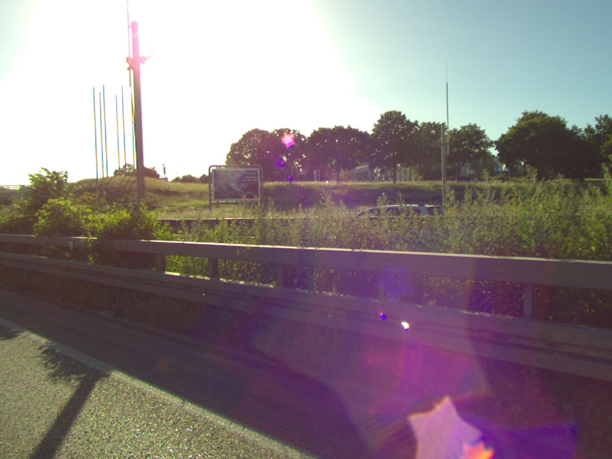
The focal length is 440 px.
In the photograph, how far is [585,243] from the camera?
12.0 feet

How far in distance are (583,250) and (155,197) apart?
8152cm

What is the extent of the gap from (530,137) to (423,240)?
6615 centimetres

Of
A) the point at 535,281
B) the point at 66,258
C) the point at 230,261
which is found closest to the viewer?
the point at 535,281

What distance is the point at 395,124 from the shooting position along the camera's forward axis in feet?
258

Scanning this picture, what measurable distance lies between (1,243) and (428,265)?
1253 centimetres

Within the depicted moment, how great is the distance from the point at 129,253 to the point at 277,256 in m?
3.79

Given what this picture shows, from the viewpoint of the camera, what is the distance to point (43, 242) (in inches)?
358

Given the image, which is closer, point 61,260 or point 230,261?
point 230,261

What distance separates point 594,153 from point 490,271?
70.0 m

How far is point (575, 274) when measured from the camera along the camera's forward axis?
9.96 feet

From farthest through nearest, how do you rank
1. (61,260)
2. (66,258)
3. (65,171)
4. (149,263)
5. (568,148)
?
1. (568,148)
2. (65,171)
3. (66,258)
4. (61,260)
5. (149,263)

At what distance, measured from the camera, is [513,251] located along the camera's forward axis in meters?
3.99

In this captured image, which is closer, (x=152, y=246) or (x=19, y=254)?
(x=152, y=246)

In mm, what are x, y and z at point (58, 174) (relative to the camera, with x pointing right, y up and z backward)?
(-7226, 1568, -12947)

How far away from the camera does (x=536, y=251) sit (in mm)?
3879

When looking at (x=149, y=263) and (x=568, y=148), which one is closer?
(x=149, y=263)

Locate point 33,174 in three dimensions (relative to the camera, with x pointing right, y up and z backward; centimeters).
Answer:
(-825, 165, -1348)

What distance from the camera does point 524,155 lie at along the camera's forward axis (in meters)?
63.5

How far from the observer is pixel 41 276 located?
9.17m

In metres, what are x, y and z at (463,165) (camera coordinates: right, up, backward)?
(26.85, 10.73, -74.54)

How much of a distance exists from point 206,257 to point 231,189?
64.9m

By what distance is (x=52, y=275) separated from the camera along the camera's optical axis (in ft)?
29.2
